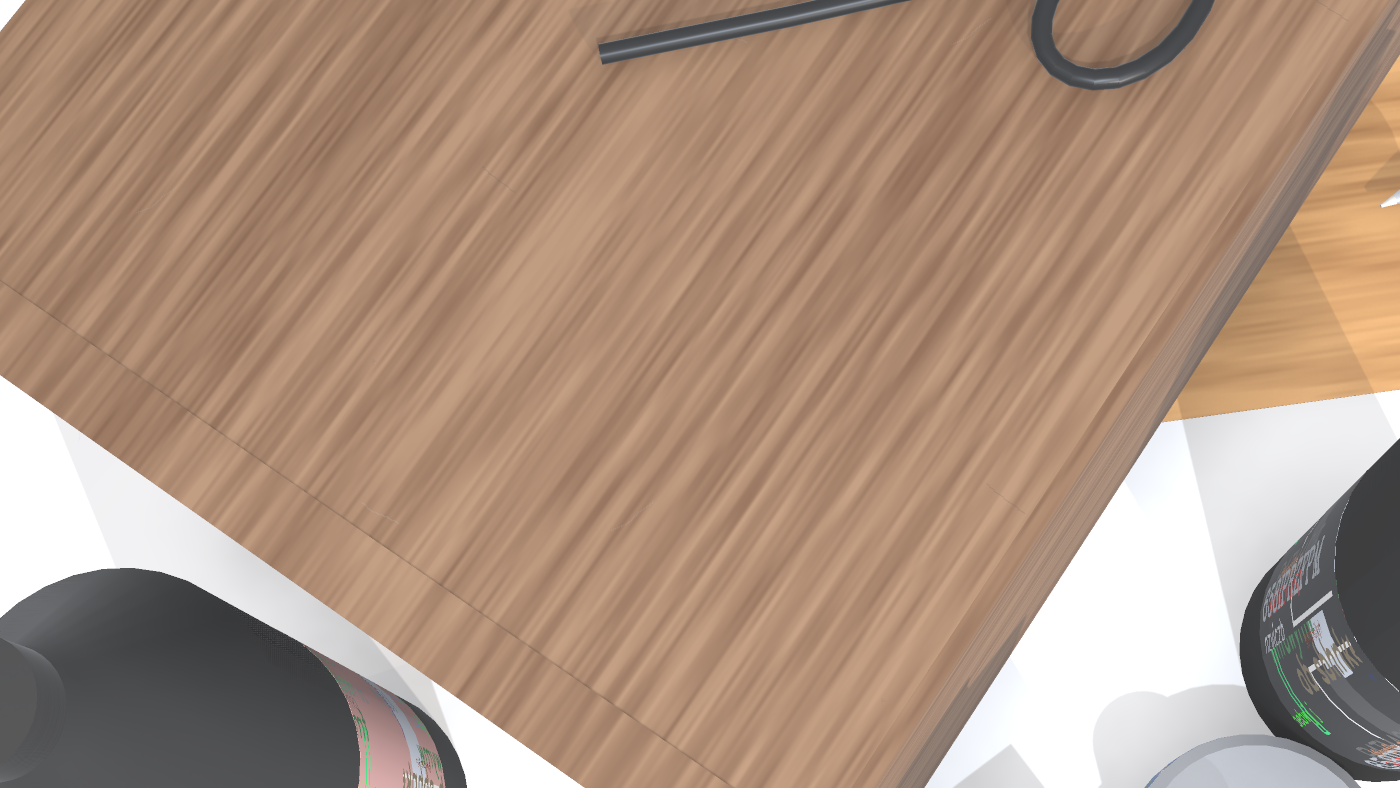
(1) So how far away from us is the point at (580, 197) in this picture (cm)? Digits only.
Solution: 44.8
(2) So how far away from us is the point at (1065, 561) in this picture (cm)? Digits only.
Solution: 66.1
(3) So how far away from us is the point at (1334, 768) in this picture (cm)? Digits only.
Solution: 65.9
(4) So how far away from us is the point at (1281, 143) in this picture (cm)? Digits only.
Solution: 43.7
(5) So how far away from us is the point at (694, 550) in this picture (cm)? Digits only.
Solution: 42.4
